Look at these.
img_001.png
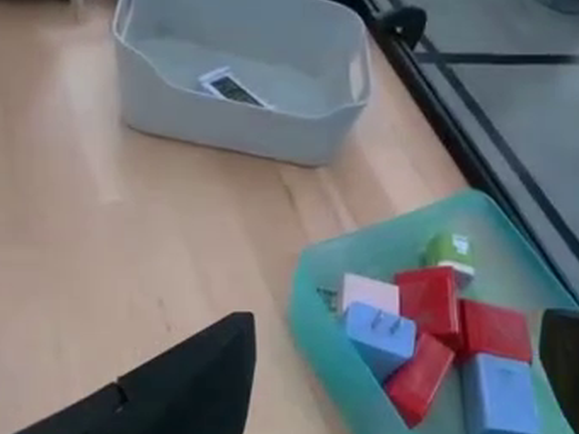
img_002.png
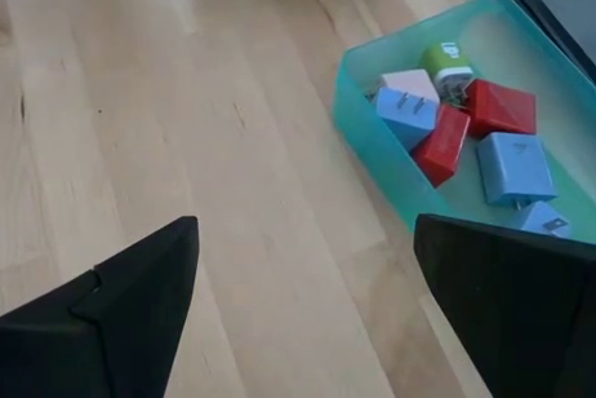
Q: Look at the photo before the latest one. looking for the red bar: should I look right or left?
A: Right
